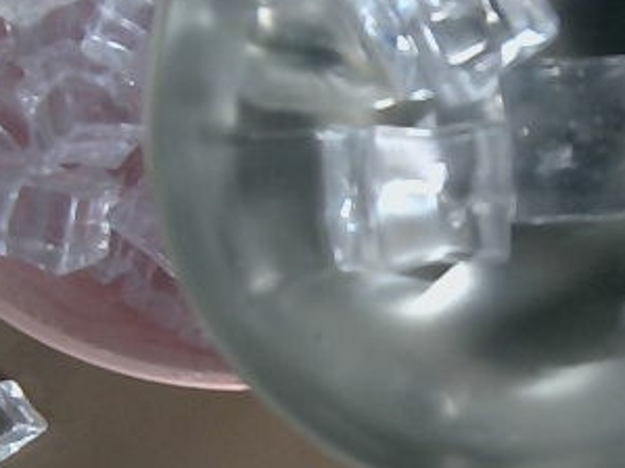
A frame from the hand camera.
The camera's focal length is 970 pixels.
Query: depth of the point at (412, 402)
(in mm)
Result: approximately 139 mm
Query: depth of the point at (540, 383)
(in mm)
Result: approximately 139 mm
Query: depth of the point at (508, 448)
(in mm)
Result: approximately 137 mm
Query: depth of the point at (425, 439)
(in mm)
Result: approximately 138 mm
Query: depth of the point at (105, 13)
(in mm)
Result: approximately 253 mm
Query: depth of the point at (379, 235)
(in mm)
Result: approximately 144 mm
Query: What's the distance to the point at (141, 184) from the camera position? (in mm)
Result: approximately 248 mm
